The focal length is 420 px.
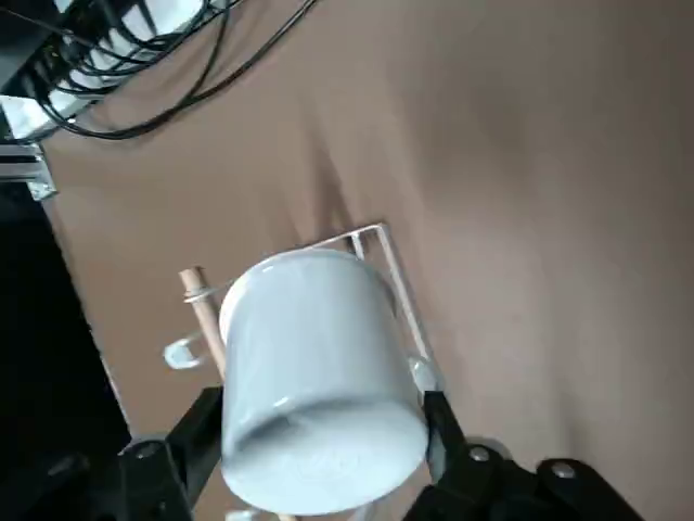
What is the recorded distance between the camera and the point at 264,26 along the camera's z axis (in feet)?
1.280

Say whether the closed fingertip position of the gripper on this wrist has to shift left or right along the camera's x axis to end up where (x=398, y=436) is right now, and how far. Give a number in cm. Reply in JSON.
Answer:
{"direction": "right", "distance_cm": 2.3}

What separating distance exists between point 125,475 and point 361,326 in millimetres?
74

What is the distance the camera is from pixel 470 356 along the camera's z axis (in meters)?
0.376

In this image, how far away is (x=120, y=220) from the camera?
20.87 inches

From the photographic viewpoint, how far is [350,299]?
143mm

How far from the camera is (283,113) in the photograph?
40.1cm

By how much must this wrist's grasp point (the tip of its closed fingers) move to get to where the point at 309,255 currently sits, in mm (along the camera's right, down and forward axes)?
(-6, -55, 0)

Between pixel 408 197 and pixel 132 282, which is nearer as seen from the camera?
pixel 408 197

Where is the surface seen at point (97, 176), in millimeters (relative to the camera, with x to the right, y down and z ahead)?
(-321, -115, 532)

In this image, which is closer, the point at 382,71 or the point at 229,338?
the point at 229,338

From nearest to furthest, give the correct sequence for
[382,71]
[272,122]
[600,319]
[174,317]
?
[600,319]
[382,71]
[272,122]
[174,317]

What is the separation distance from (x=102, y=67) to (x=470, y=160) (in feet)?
1.434

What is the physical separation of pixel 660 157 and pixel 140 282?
1.817ft

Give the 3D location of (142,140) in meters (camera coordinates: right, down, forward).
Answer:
(-0.240, -0.146, 0.485)

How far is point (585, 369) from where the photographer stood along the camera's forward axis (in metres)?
0.337

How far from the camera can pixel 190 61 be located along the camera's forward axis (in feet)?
1.422

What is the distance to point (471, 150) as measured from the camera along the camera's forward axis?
0.338 metres

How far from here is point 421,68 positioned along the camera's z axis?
0.340 metres

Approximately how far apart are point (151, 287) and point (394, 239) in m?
0.333

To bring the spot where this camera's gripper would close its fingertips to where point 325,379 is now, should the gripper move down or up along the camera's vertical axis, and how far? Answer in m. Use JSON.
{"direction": "up", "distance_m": 0.019}

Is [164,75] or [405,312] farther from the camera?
[164,75]

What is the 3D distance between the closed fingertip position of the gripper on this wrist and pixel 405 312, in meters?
0.241

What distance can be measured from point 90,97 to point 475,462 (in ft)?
1.931

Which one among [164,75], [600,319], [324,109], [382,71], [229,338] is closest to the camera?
[229,338]

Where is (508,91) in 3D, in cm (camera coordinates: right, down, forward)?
(12.1, -13.3, 31.7)
